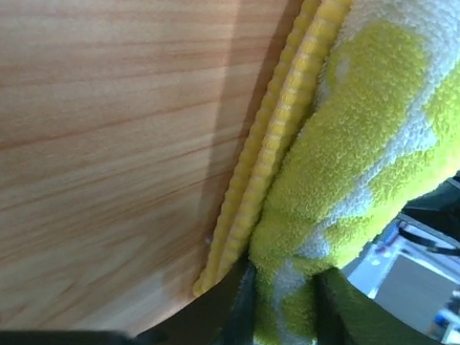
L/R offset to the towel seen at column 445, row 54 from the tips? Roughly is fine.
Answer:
4 centimeters to the right
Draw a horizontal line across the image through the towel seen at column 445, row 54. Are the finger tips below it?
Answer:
yes
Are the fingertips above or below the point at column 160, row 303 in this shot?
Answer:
above
